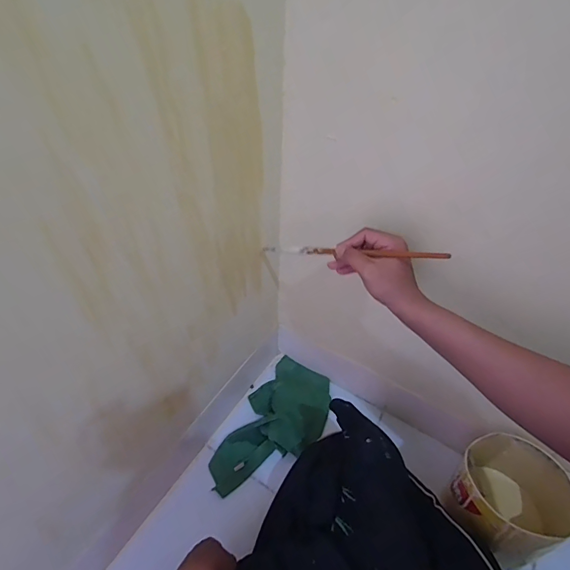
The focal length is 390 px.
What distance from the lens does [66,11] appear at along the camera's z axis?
0.274 m

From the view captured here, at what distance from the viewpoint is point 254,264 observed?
0.665 metres

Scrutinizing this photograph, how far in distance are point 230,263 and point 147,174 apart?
231 mm

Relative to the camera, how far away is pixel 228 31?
1.327 feet

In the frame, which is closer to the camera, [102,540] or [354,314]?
[102,540]

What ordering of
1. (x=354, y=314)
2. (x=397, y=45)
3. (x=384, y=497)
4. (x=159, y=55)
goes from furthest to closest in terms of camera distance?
(x=354, y=314) > (x=384, y=497) > (x=397, y=45) > (x=159, y=55)

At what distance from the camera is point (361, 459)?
0.539 meters

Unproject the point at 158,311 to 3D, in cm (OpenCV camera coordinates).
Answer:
(-15.8, 3.3, 49.0)

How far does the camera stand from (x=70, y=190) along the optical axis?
1.077 ft

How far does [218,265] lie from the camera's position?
0.566 metres

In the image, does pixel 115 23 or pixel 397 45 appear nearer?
pixel 115 23

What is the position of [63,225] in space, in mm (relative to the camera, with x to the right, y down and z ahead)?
(-190, -52, 336)

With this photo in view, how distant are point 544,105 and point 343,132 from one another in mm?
233

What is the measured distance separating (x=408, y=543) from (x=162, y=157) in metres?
0.534

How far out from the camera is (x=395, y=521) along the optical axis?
501mm

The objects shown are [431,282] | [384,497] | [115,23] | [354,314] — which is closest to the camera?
[115,23]

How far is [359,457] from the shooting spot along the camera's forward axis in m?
0.543

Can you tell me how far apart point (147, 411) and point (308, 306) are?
0.351 metres

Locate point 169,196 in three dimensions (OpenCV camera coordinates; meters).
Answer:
(-0.126, -0.097, 0.426)

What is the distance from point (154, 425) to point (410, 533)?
36.8 cm

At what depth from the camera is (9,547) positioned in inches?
18.28

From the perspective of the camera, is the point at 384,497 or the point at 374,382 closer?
the point at 384,497

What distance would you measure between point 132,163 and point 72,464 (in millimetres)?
356
